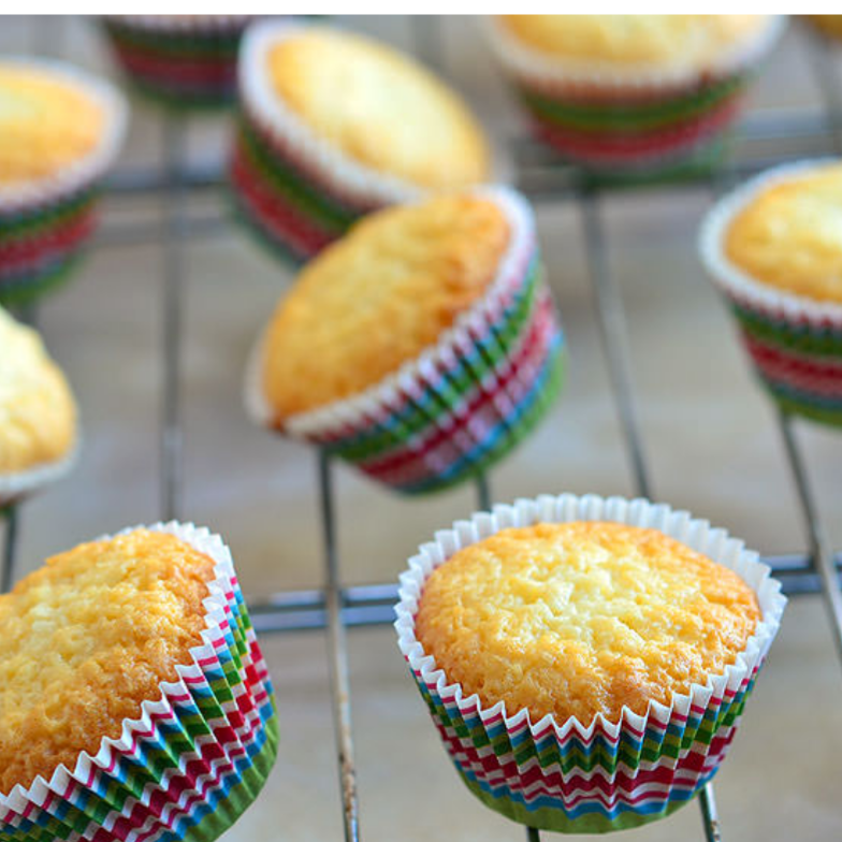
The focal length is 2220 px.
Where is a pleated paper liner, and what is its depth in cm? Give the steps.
Pixel: (598, 749)
Opposite edges: (444, 736), (772, 639)
Apparent size = sqrt((772 - 444)^2 + (736 - 639)^2) = 342 px
True size: about 6.2 cm
Distance from the camera = focal length * true size / apparent size = 2220 * 6.2 / 342 = 40.2 cm
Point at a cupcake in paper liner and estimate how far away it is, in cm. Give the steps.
Pixel: (585, 653)
Opposite edges: (405, 656), (766, 653)
Apparent size = sqrt((766 - 405)^2 + (656 - 653)^2) = 361 px
True size: about 6.5 cm
Distance from the camera = focal length * true size / apparent size = 2220 * 6.5 / 361 = 40.0 cm
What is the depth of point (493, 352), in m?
0.472
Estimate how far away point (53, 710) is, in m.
0.388
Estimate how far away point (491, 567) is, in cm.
41.4
